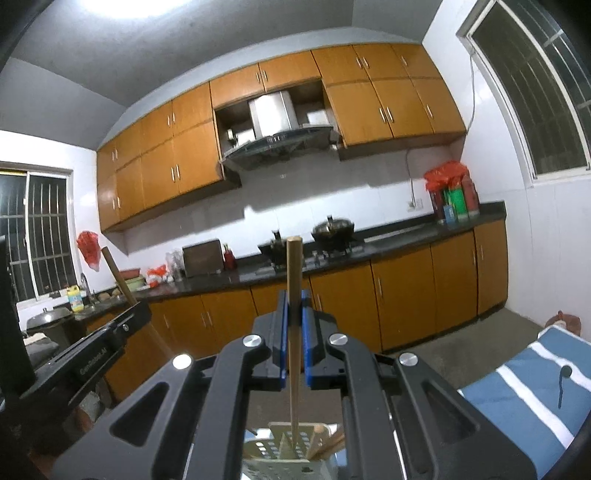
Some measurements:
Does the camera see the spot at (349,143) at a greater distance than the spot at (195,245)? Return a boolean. false
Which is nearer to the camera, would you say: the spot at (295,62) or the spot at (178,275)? spot at (295,62)
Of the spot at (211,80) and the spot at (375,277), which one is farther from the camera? spot at (211,80)
